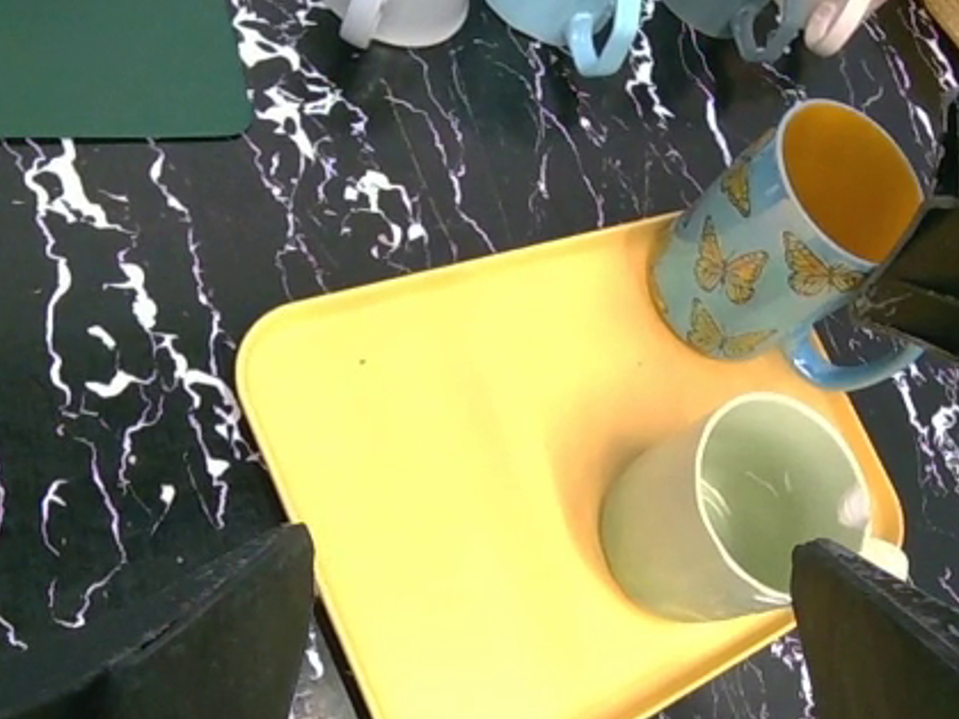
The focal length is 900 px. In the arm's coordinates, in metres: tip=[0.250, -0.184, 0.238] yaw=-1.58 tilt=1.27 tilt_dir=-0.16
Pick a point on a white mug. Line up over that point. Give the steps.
White mug: at (685, 571)
Where the gripper would land: (302, 683)
Gap right in the picture ~ 0.130 m
Gap up in the picture ~ 0.043 m
Picture right, in the arm's axes = (cos(yaw), sin(yaw)) = (cos(-1.58), sin(-1.58)) = (-0.009, -1.000)
Picture up, in the arm's axes = (-sin(yaw), cos(yaw)) = (1.000, -0.009)
Move = gap right * picture right + gap up * picture up = 0.130 * (-0.009, -1.000) + 0.043 * (1.000, -0.009) = (0.042, -0.130) m
New position = tip + move = (0.250, -0.184) + (0.042, -0.130) = (0.292, -0.314) m
Distance to move = sqrt(0.042**2 + (-0.130)**2) = 0.137 m
Lined up already (within 0.02 m)? 0.137 >= 0.02, so no
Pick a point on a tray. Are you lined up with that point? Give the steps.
Tray: at (452, 415)
Where the gripper would land: (302, 683)
Gap right in the picture ~ 0.052 m
Gap up in the picture ~ 0.119 m
Picture right, in the arm's axes = (cos(yaw), sin(yaw)) = (cos(-1.58), sin(-1.58)) = (-0.009, -1.000)
Picture up, in the arm's axes = (-sin(yaw), cos(yaw)) = (1.000, -0.009)
Move = gap right * picture right + gap up * picture up = 0.052 * (-0.009, -1.000) + 0.119 * (1.000, -0.009) = (0.119, -0.053) m
New position = tip + move = (0.250, -0.184) + (0.119, -0.053) = (0.369, -0.237) m
Distance to move = sqrt(0.119**2 + (-0.053)**2) = 0.130 m
Lined up (within 0.02 m)? 0.130 >= 0.02, so no
